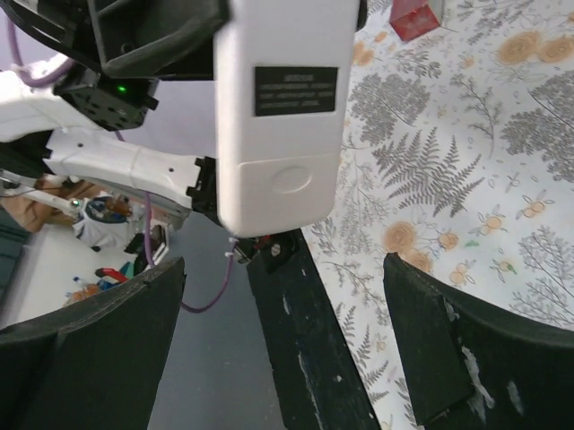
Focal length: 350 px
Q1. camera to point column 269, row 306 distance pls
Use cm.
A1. Close to 51.4 centimetres.

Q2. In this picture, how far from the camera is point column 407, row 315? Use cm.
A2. It's about 11.9 centimetres away.

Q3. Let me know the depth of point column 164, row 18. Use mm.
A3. That's 127 millimetres.

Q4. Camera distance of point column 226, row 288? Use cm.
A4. Roughly 61.7 centimetres.

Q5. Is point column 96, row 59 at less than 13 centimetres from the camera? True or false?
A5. False

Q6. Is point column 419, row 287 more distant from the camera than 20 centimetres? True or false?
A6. False

